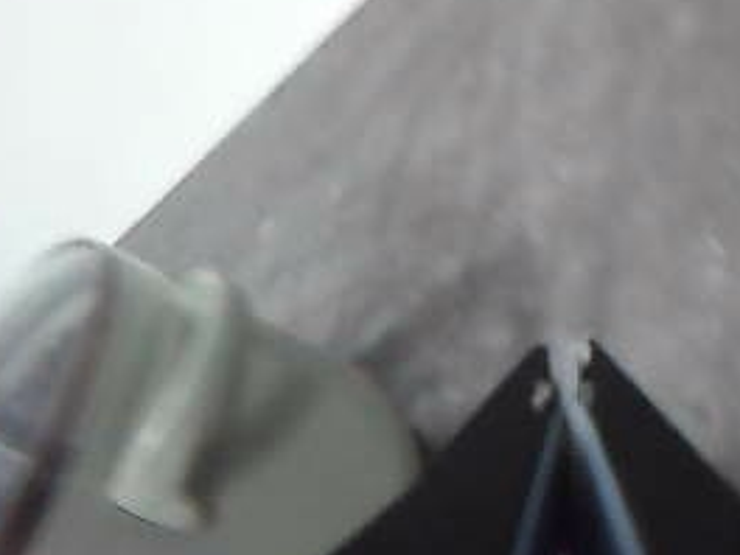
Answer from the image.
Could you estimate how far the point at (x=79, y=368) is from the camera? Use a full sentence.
From the viewpoint of this photo, the point at (x=79, y=368) is 14.6 in away.
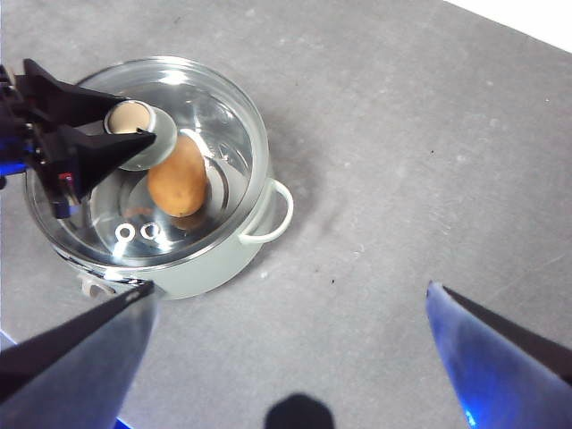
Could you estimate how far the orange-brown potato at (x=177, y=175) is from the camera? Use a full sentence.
From the viewpoint of this photo, the orange-brown potato at (x=177, y=175) is 17.1 in away.
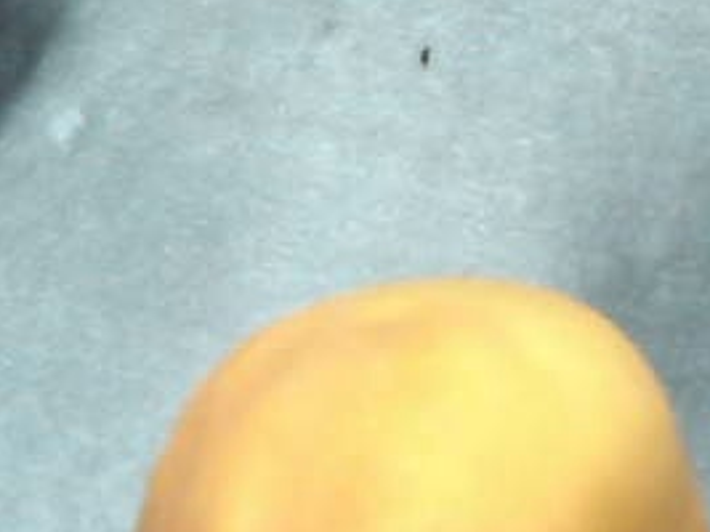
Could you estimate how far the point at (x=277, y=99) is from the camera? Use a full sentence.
From the viewpoint of this photo, the point at (x=277, y=99) is 11.6 in away.
